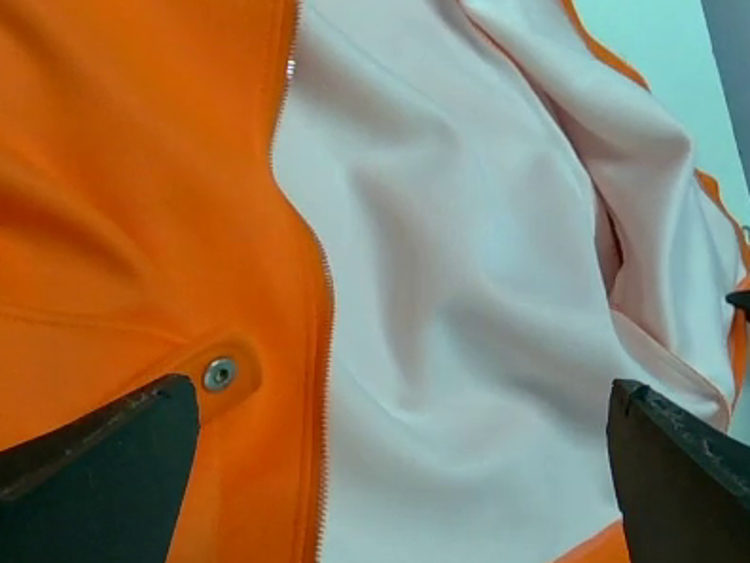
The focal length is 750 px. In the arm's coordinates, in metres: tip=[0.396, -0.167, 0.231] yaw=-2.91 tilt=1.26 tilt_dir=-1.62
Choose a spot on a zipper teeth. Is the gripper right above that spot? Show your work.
Zipper teeth: pixel (328, 332)
Going straight down, the gripper lands at: (92, 451)
Error right in the image ≈ 0.092 m
Error up in the image ≈ 0.059 m
Image right, in the arm's axes = (cos(yaw), sin(yaw)) = (cos(-2.91), sin(-2.91)) = (-0.973, -0.230)
Image up, in the arm's axes = (-sin(yaw), cos(yaw)) = (0.230, -0.973)
Move = error right × image right + error up × image up = 0.092 × (-0.973, -0.230) + 0.059 × (0.230, -0.973) = (-0.076, -0.079) m
Goal = tip + move = (0.396, -0.167) + (-0.076, -0.079) = (0.320, -0.246) m
Distance to move = √((-0.076)² + (-0.079)²) = 0.110 m
Lined up (within 0.02 m)? 0.110 ≥ 0.02, so no
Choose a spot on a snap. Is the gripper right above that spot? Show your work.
Snap: pixel (218, 372)
Going straight down, the gripper lands at: (92, 451)
Error right in the image ≈ 0.026 m
Error up in the image ≈ 0.028 m
Image right, in the arm's axes = (cos(yaw), sin(yaw)) = (cos(-2.91), sin(-2.91)) = (-0.973, -0.230)
Image up, in the arm's axes = (-sin(yaw), cos(yaw)) = (0.230, -0.973)
Move = error right × image right + error up × image up = 0.026 × (-0.973, -0.230) + 0.028 × (0.230, -0.973) = (-0.019, -0.033) m
Goal = tip + move = (0.396, -0.167) + (-0.019, -0.033) = (0.377, -0.200) m
Distance to move = √((-0.019)² + (-0.033)²) = 0.038 m
Lined up (within 0.02 m)? 0.038 ≥ 0.02, so no
